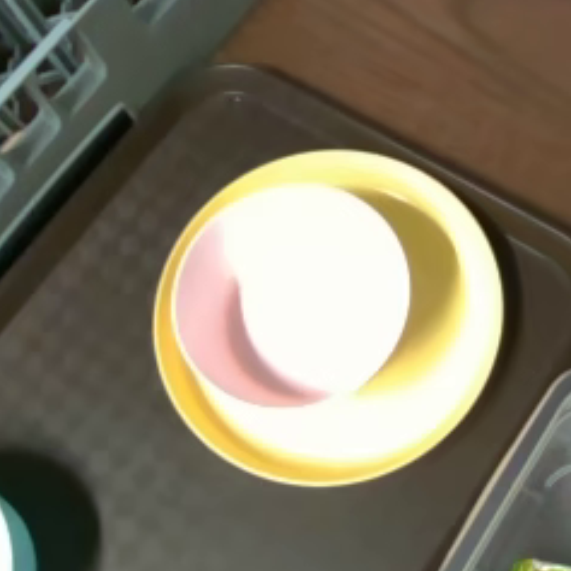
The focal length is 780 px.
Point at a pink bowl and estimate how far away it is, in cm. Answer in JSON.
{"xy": [287, 299], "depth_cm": 43.4}
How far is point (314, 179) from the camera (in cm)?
44.9
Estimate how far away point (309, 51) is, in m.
0.504
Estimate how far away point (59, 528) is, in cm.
40.6
